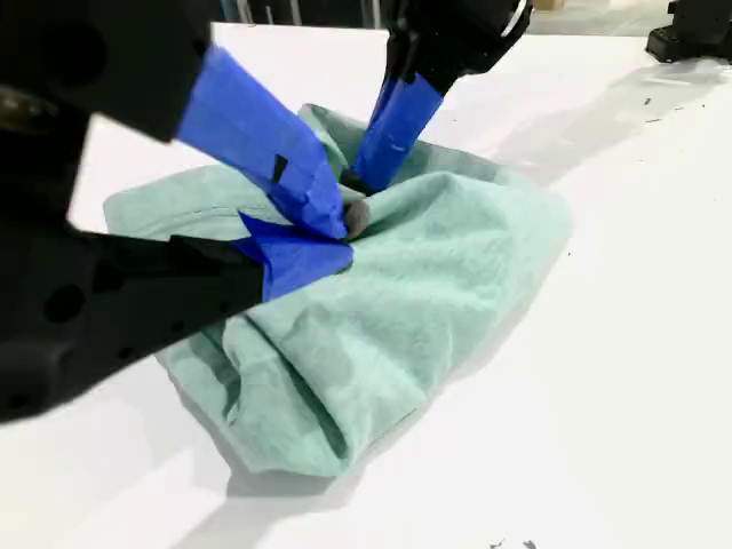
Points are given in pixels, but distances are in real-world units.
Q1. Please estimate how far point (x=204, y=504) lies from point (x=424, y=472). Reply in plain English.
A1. Best guess: 4.2 centimeters.

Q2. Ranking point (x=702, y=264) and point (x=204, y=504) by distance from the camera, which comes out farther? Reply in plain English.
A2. Point (x=702, y=264) is the farther one.

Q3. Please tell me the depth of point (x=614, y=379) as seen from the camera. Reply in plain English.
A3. 9.2 centimeters.

